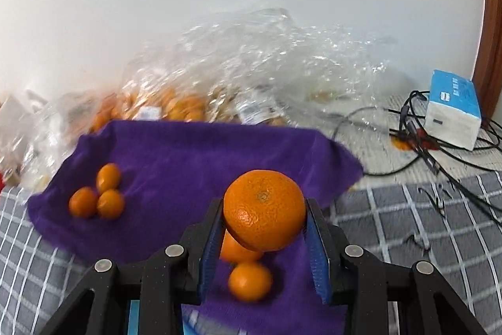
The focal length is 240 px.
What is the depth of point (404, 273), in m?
0.063
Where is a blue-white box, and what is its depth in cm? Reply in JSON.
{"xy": [452, 114], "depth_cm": 25.5}
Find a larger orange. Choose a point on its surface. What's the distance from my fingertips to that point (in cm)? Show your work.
Where the fingertips would meet: pixel (266, 210), depth ~ 12.9 cm
Larger orange: pixel (264, 204), depth ~ 9.7 cm
Forward = object depth - fingertip depth = 9.7 - 12.9 = -3.2 cm
Right of the fingertips ~ -0.1 cm
Down from the fingertips ~ -1.1 cm
Total distance = sqrt(forward**2 + right**2 + down**2) = sqrt((-3.2)**2 + (-0.1)**2 + (-1.1)**2) = 3.4 cm
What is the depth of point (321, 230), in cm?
8.8
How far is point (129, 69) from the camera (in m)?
0.362
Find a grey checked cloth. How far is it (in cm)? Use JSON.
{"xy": [459, 247], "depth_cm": 16.7}
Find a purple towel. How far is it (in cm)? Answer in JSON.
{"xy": [175, 167], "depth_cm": 29.5}
